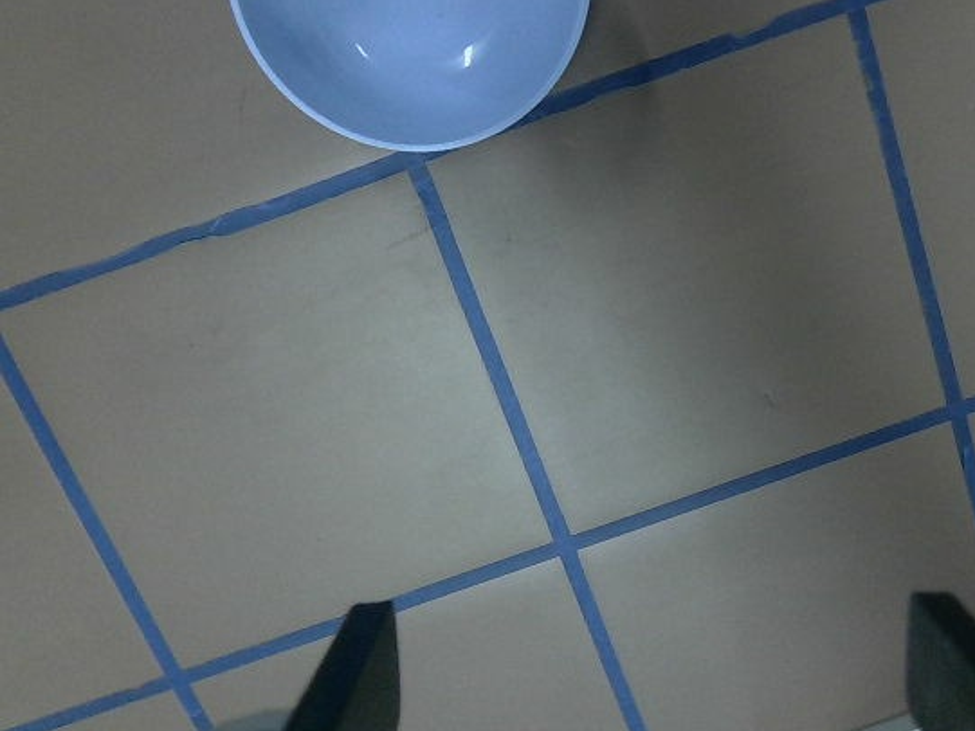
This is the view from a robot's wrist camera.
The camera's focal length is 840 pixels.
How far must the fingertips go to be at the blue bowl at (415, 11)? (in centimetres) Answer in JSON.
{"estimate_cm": 33.6}

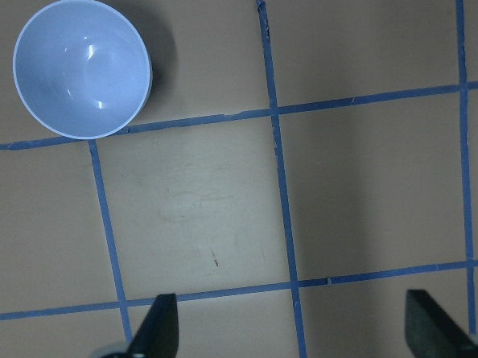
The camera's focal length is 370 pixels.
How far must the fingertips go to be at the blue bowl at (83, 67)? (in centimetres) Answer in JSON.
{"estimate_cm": 41.9}

